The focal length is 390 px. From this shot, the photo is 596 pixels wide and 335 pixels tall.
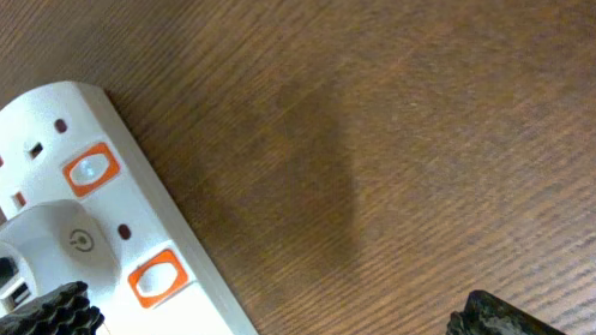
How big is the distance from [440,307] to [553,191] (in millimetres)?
58

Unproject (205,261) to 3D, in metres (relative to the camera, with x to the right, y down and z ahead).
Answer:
(-0.040, 0.040, 0.166)

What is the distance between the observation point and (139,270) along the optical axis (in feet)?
0.509

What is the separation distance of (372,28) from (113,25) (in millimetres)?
126

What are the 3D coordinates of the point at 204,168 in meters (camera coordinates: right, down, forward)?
(-0.043, 0.001, 0.175)

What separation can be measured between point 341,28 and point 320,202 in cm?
7.1

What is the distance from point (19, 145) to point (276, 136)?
11.7cm

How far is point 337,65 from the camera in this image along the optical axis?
0.159m

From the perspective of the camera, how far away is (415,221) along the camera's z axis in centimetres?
15.3

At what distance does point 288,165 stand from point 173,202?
0.182 ft

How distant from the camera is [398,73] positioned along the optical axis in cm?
15.3

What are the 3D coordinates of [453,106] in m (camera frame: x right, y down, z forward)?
(0.058, -0.023, 0.148)

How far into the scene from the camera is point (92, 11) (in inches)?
7.47

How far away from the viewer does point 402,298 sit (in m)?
0.155

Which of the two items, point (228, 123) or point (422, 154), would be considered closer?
point (422, 154)

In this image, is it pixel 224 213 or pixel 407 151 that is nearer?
pixel 407 151

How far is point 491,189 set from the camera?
0.146 m

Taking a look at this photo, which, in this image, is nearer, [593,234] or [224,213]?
[593,234]

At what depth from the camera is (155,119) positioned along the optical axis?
0.596ft

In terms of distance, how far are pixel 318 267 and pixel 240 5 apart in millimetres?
118

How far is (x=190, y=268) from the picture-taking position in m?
0.156
